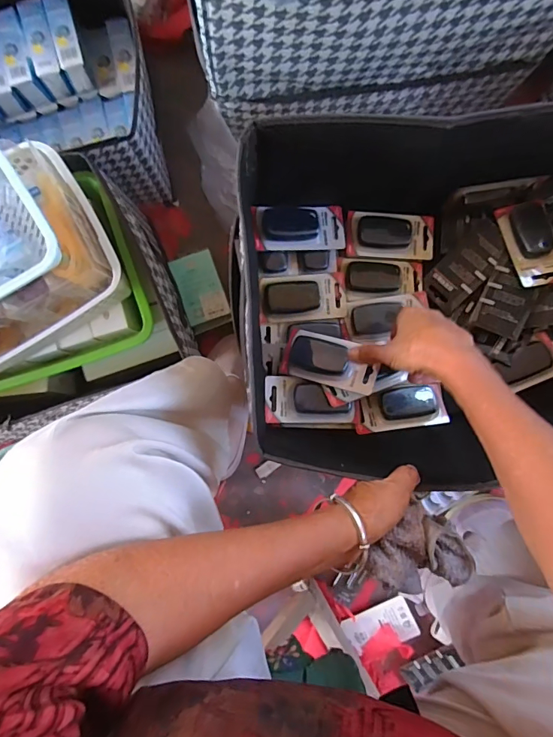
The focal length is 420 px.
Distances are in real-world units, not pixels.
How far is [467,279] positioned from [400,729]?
464 mm

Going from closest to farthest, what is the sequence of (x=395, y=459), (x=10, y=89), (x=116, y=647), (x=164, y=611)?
1. (x=116, y=647)
2. (x=164, y=611)
3. (x=395, y=459)
4. (x=10, y=89)

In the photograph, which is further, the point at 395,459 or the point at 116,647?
the point at 395,459

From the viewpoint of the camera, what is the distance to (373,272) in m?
0.505

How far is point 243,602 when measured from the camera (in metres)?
0.272

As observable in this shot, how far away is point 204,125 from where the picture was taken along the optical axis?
608mm

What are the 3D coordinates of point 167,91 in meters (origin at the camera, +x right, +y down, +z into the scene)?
(-0.194, -0.492, 0.776)

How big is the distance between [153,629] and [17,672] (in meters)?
0.071

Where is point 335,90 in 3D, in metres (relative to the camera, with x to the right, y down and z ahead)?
(0.072, -0.339, 0.532)

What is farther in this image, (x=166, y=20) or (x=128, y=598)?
(x=166, y=20)

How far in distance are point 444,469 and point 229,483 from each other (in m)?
0.365

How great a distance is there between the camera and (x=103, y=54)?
658 millimetres

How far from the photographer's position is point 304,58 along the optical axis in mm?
466

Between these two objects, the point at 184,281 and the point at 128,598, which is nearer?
the point at 128,598

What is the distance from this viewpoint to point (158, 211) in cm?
70.3

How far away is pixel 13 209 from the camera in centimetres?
44.5

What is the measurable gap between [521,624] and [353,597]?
38.9cm

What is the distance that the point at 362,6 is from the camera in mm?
402

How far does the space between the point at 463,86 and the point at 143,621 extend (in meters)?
0.670

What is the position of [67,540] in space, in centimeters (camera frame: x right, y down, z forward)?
(-12.4, 10.3, 24.9)

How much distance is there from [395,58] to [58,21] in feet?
1.545

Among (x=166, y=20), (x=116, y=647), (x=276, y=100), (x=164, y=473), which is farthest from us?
(x=166, y=20)

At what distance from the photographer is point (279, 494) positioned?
2.313 feet
